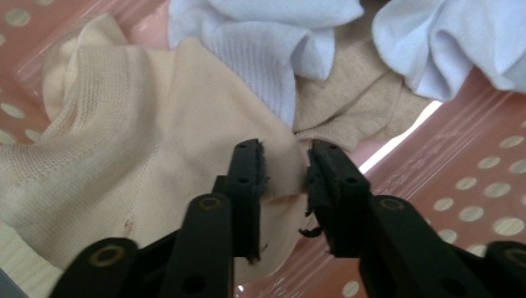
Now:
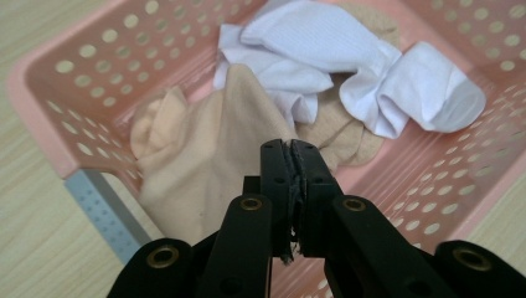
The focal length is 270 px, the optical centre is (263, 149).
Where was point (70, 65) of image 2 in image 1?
out of view
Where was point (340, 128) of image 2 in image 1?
[366, 86]
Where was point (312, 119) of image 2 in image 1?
[324, 73]
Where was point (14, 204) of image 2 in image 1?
out of view
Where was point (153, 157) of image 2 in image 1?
[74, 132]
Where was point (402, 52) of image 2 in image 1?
out of view
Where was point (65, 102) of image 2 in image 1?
out of view
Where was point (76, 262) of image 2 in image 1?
out of view
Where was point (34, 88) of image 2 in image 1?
out of view
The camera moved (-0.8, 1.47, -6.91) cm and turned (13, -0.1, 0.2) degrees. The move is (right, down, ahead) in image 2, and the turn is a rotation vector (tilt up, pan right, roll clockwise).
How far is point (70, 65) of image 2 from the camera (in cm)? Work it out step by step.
In image 1: out of view, so can't triangulate
Depth ≈ 15.2 cm
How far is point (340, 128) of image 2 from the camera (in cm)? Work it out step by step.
In image 1: (366, 86)
Lens distortion: small
Corrected for the turn = (366, 86) rotated by (-13, 0.1, -0.2) degrees = (364, 148)
Disparity in x = 364 − 340 = 24 px
Pixels from centre = 364 − 263 = 101 px
Depth = (focal length × move right − pixels from centre × move ahead) / disparity = (270 × (-0.8) − 101 × (-6.91)) / 24 = (-216 − (-697.91)) / 24 = 481.91 / 24 = 20.1 cm
